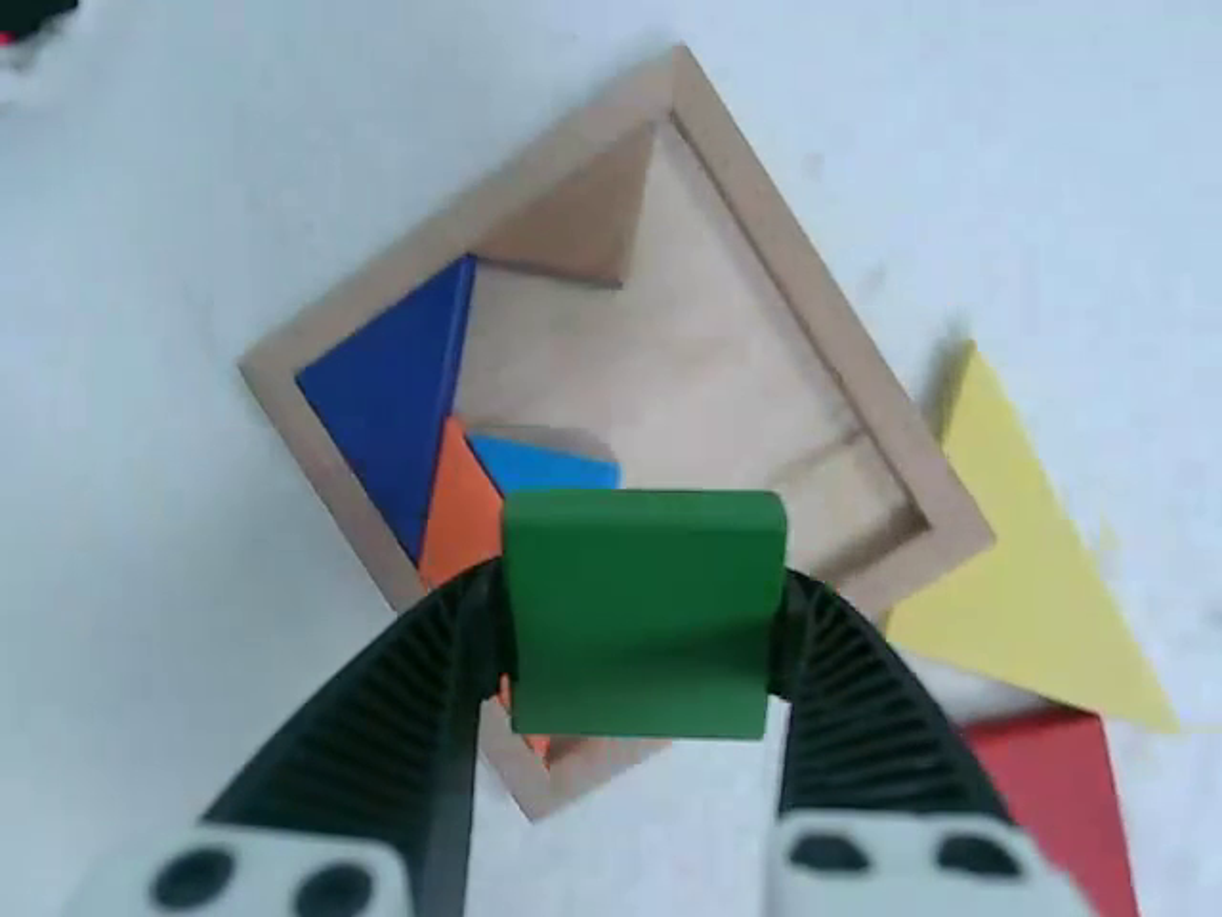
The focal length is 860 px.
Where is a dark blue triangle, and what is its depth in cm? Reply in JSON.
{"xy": [392, 411], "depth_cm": 19.0}
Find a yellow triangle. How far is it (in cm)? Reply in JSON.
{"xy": [1014, 574], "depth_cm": 18.8}
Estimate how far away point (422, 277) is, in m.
0.189
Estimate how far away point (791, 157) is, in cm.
18.6
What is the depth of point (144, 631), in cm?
20.3
